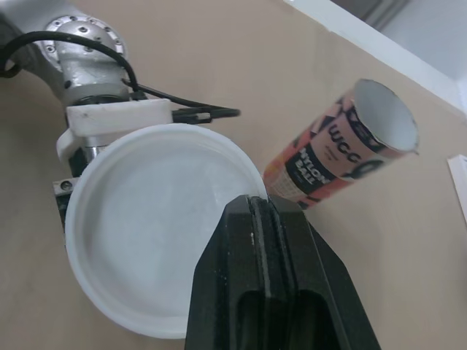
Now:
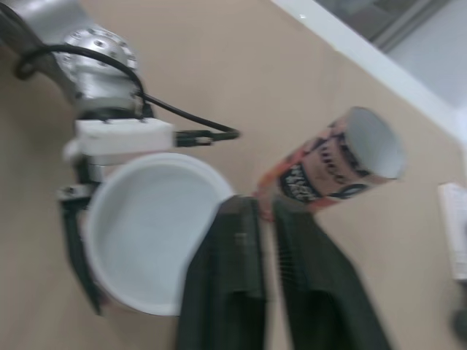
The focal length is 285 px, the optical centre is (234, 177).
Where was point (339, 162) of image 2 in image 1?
[351, 139]
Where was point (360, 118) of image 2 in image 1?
[367, 91]
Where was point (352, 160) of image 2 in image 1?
[364, 135]
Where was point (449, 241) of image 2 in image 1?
[465, 215]
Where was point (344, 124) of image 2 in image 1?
[352, 98]
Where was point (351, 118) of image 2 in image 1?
[359, 91]
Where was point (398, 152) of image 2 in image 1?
[411, 123]
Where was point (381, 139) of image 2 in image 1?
[392, 111]
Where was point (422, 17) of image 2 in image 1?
out of view
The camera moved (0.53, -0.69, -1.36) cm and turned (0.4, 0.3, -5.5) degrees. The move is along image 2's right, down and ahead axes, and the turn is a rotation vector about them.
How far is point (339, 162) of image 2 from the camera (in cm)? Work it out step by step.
In image 1: (351, 139)
Lens distortion: small
Without the rotation = (351, 139) rotated by (-0.4, -0.3, 5.5) degrees = (352, 152)
Shift in x = 352 - 339 = 13 px
Pixels from centre = 352 - 234 = 118 px
Depth = (focal length * move right - pixels from centre * move ahead) / shift = (285 * 0.53 - 118 * (-1.36)) / 13 = (151.05 - (-160.48)) / 13 = 311.53 / 13 = 24.0 cm
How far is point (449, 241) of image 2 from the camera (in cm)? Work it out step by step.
In image 1: (465, 215)
Lens distortion: small
Without the rotation = (465, 215) rotated by (-0.4, -0.3, 5.5) degrees = (458, 239)
Shift in x = 458 - 449 = 9 px, too small to triangulate
Estimated depth ≈ 49.6 cm
